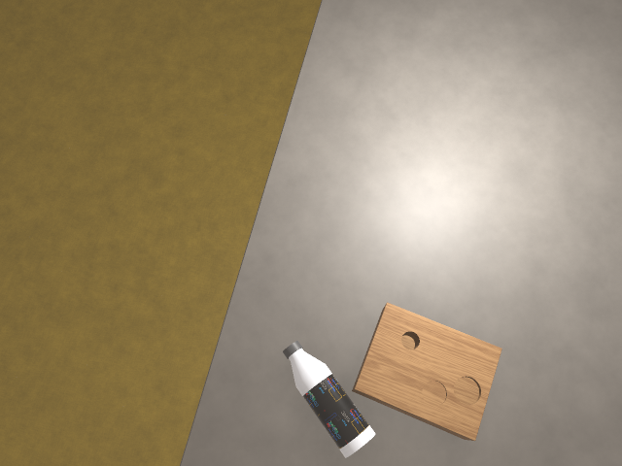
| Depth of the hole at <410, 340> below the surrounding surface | 4.0 centimeters |
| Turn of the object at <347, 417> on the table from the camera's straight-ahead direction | 35° |
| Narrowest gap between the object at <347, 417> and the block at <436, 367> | 1.1 centimeters |
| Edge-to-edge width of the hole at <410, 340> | 2.8 centimeters |
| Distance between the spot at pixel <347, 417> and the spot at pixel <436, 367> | 15.2 centimeters |
